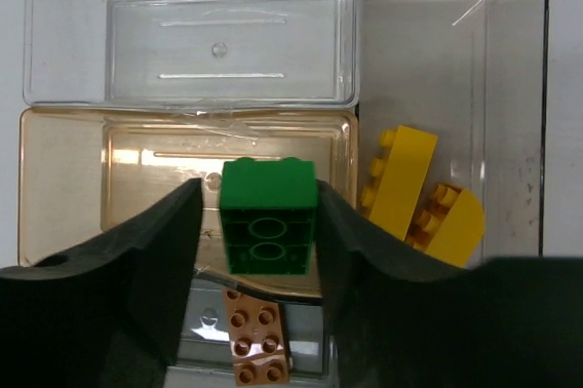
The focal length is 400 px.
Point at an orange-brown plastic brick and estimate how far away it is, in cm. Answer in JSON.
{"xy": [259, 352], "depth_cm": 22.6}
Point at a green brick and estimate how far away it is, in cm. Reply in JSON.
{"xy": [268, 197], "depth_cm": 13.0}
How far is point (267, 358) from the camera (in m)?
0.225
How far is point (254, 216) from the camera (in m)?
0.135
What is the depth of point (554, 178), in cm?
21.7
